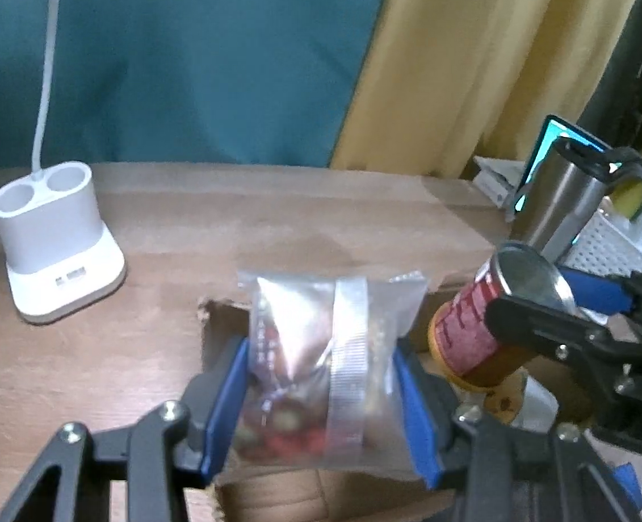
- If I'm looking through this camera, how far away is point [289, 405]?
- From the viewpoint of this photo, point [289, 405] is 96 millimetres away.
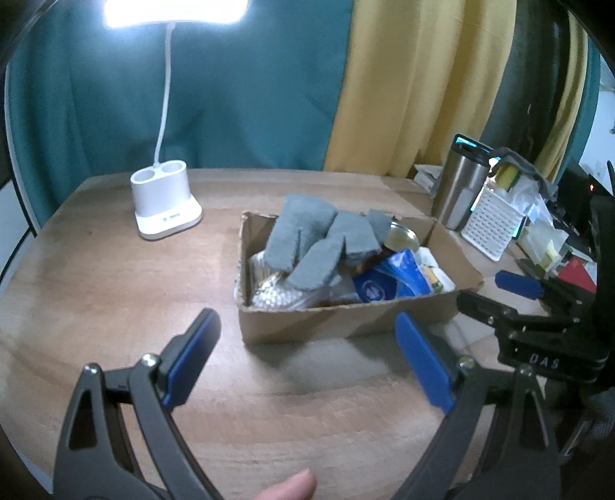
- If I'm looking through this camera, how far away is point [402, 111]?
- From the viewpoint of this photo, point [402, 111] is 413 millimetres away.
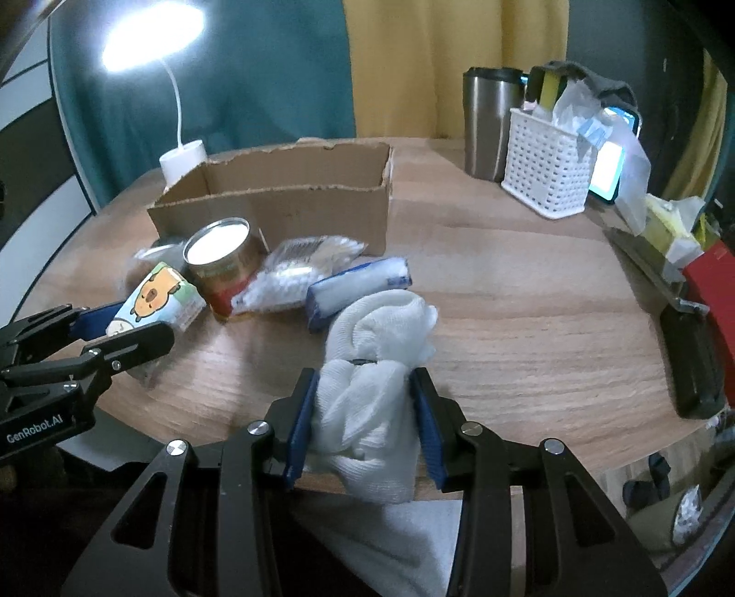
- If I'm looking through this camera, how far away is point [240, 93]?
- From the viewpoint of this photo, point [240, 93] is 437 millimetres away.
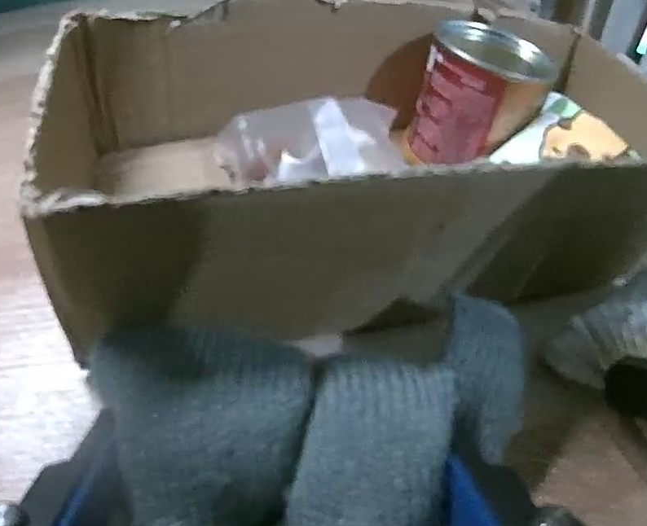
- If I'm looking through this camera, how far away is point [56, 105]?
- From the viewpoint of this photo, point [56, 105] is 127 millimetres away.
